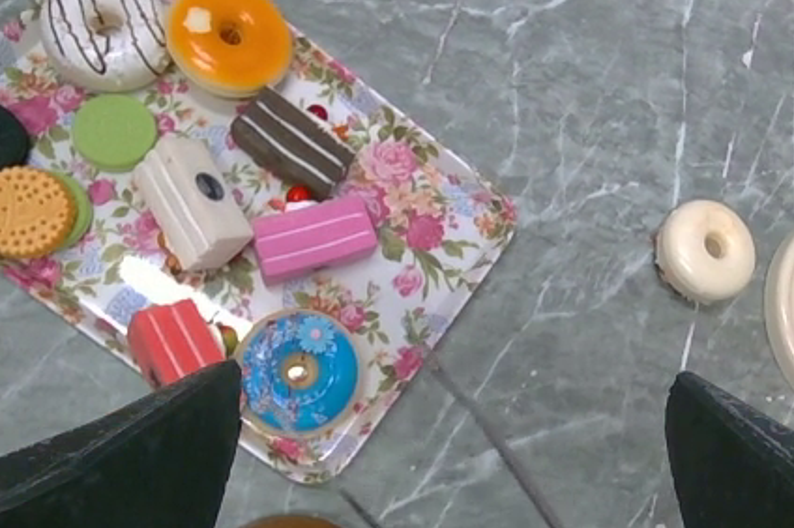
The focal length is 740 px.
The correct sideways move for the gripper to avoid the orange doughnut at (x=227, y=30) is to the right.
From the camera's view, relative to the floral tray at (x=442, y=221), the orange doughnut at (x=227, y=30) is on the left.
The floral tray at (x=442, y=221) is the target; the vertical direction the orange doughnut at (x=227, y=30) needs to travel in the image is down.
